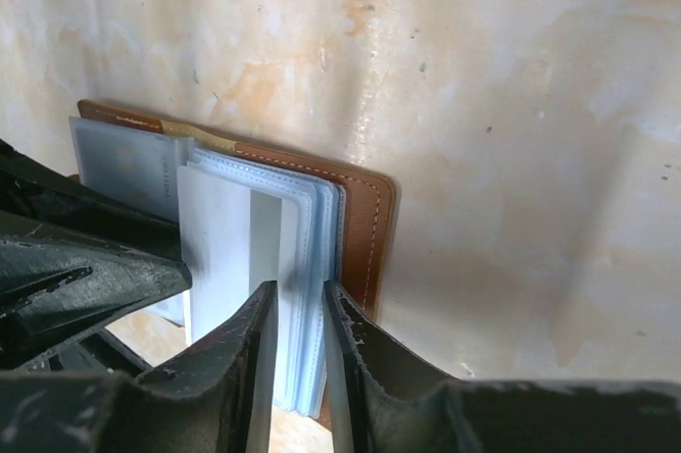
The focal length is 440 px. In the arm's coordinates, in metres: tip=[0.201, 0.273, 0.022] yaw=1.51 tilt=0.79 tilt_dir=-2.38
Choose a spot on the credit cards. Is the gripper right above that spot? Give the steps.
Credit cards: pixel (214, 248)
Spot straight below the gripper: (304, 287)
Offset right in the image ~ -0.039 m
Offset up in the image ~ 0.005 m
Image right, in the arm's axes = (cos(yaw), sin(yaw)) = (cos(1.51), sin(1.51)) = (0.061, 0.998)
Image up, in the arm's axes = (-sin(yaw), cos(yaw)) = (-0.998, 0.061)
Move = offset right * image right + offset up * image up = -0.039 * (0.061, 0.998) + 0.005 * (-0.998, 0.061) = (-0.007, -0.039) m
Target = tip + move = (0.201, 0.273) + (-0.007, -0.039) = (0.194, 0.234) m
Length of the move = sqrt((-0.007)**2 + (-0.039)**2) = 0.040 m
Lined up (within 0.02 m)? 0.040 >= 0.02, so no
